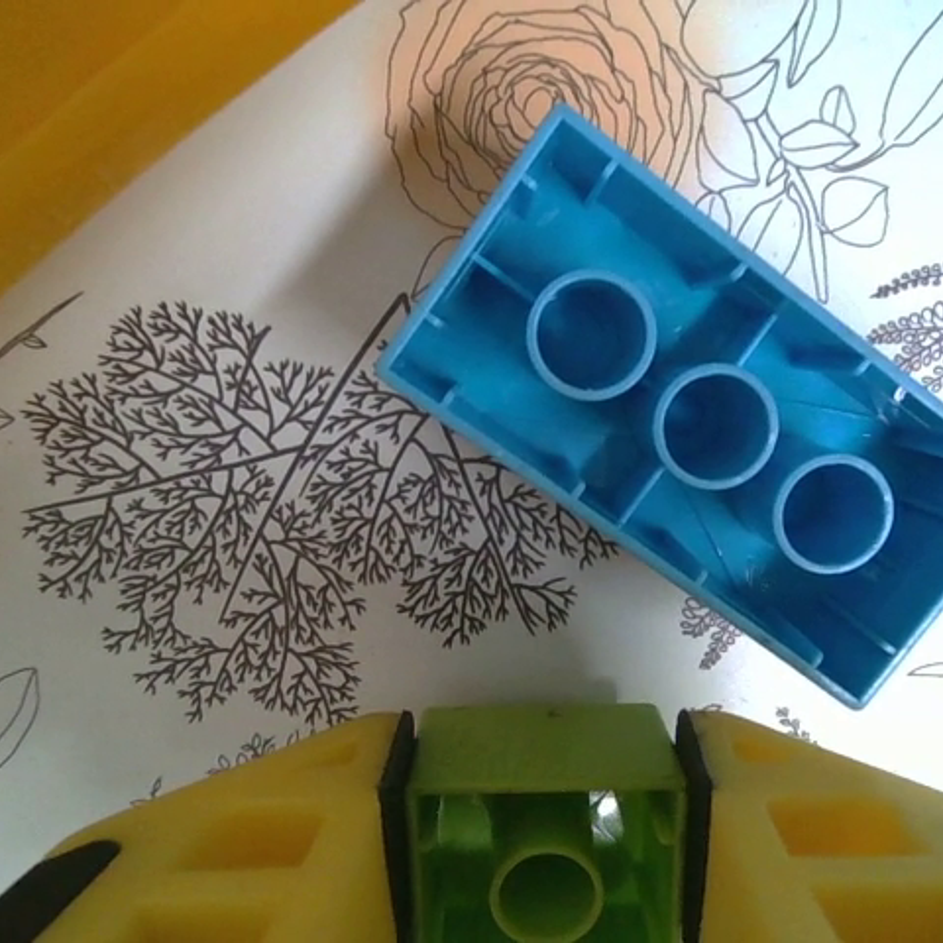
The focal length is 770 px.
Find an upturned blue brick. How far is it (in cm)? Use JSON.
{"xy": [710, 423], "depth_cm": 8.9}
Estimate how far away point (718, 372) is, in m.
0.08
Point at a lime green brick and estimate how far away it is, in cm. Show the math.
Location: (543, 826)
Endpoints: (407, 823), (680, 823)
Span in pixels = 680 - 407 = 273 px
True span ≈ 3.0 cm
Depth = focal length · true span / span in pixels = 770 · 3.0 / 273 = 8.5 cm
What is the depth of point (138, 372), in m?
0.10
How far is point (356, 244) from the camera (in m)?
0.10
